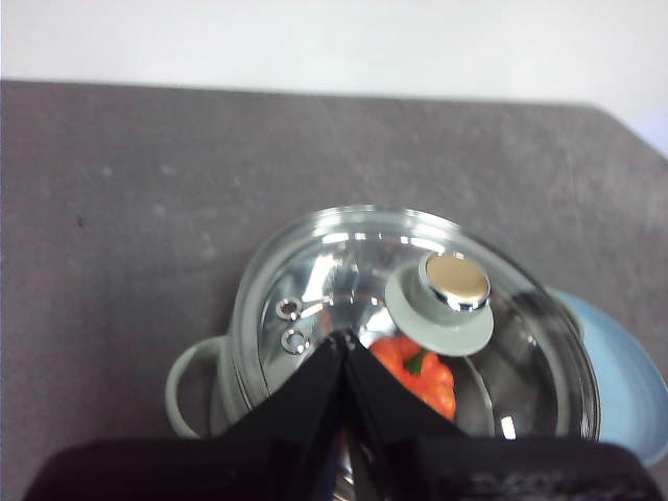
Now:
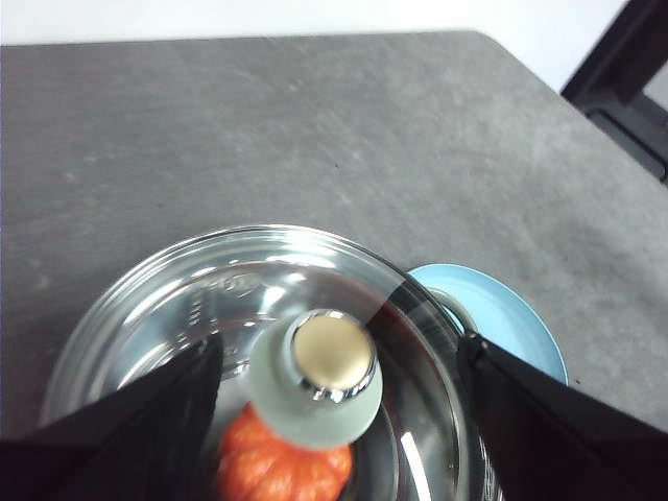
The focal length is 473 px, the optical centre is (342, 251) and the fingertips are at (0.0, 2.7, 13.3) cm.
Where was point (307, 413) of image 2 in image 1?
[435, 325]
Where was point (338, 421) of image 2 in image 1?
[459, 335]
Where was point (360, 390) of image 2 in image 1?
[480, 308]
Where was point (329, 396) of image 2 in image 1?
[455, 305]
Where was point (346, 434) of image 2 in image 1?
[464, 346]
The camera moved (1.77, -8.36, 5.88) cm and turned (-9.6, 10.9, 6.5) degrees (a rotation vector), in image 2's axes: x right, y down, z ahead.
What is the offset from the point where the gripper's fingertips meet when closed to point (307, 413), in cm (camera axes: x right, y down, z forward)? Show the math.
Match in image 1: (435, 325)
Lens distortion: small
Without the rotation = (435, 325) rotated by (9.6, -10.9, -6.5) degrees = (346, 239)
Parallax in y = 239 - 413 = -174 px
Pixels from centre = 239 - 251 = -12 px
Depth = (focal length × move down - pixels from centre × move ahead) / parallax = (473 × (-8.36) - (-12) × 5.88) / (-174) = (-3954.28 - (-70.56)) / (-174) = -3883.72 / (-174) = 22.3 cm
Right of the camera = (x - centre x) × depth / focal length = (307 - 342) × 22.3 / 473 = -1.7 cm
Down from the camera = (y - centre y) × depth / focal length = (413 - 251) × 22.3 / 473 = 7.6 cm
Offset = (right, down, depth) - fingertips = (-1.7, 7.6, 22.3) - (0.0, 2.7, 13.3) = (-1.7, 4.9, 9.0) cm
Between the fingers? no
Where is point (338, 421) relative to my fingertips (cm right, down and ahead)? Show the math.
Match in image 1: (459, 335)
Lens distortion: small
Without the rotation = (459, 335) rotated by (9.6, -10.9, -6.5) degrees = (370, 245)
Parallax in y = 245 - 421 = -176 px
Pixels from centre = 245 - 251 = -6 px
Depth = (focal length × move down - pixels from centre × move ahead) / parallax = (473 × (-8.36) - (-6) × 5.88) / (-176) = (-3954.28 - (-35.28)) / (-176) = -3919 / (-176) = 22.3 cm
Right of the camera = (x - centre x) × depth / focal length = (338 - 342) × 22.3 / 473 = -0.2 cm
Down from the camera = (y - centre y) × depth / focal length = (421 - 251) × 22.3 / 473 = 8.0 cm
Offset = (right, down, depth) - fingertips = (-0.2, 8.0, 22.3) - (0.0, 2.7, 13.3) = (-0.2, 5.3, 9.0) cm
Between the fingers? no
